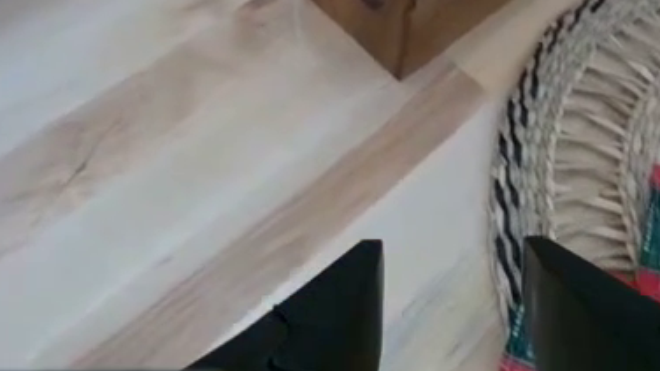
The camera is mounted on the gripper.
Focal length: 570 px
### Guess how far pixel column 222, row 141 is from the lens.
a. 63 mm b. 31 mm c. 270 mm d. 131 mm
c. 270 mm

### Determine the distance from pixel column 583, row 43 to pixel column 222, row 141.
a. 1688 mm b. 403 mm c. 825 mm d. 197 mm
d. 197 mm

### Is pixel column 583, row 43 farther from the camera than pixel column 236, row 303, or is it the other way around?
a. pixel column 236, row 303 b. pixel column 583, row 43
b. pixel column 583, row 43

